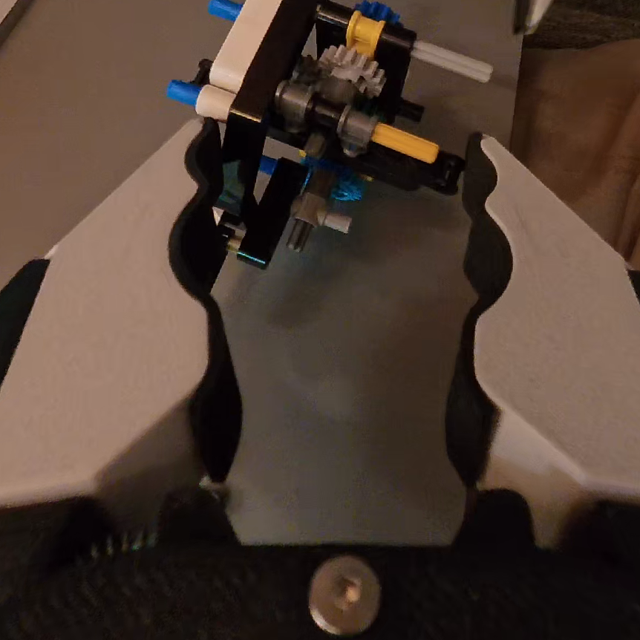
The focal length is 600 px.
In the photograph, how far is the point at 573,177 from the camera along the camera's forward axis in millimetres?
242

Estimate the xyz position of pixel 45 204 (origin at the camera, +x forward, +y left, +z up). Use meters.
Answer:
(0.193, 0.087, 0.038)

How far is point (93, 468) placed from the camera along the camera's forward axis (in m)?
0.07

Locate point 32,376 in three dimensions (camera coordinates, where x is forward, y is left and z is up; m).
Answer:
(0.079, 0.035, -0.006)

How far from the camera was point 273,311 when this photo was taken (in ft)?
0.60

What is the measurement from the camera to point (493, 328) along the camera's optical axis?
82 mm

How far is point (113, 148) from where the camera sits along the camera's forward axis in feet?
0.65

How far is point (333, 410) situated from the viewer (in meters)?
0.17

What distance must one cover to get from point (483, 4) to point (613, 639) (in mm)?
226

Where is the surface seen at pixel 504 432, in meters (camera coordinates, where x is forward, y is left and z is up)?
(0.073, -0.022, -0.012)

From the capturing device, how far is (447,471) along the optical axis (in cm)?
16.9

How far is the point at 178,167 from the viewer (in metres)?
0.11

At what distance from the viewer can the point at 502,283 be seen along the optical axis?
95 millimetres
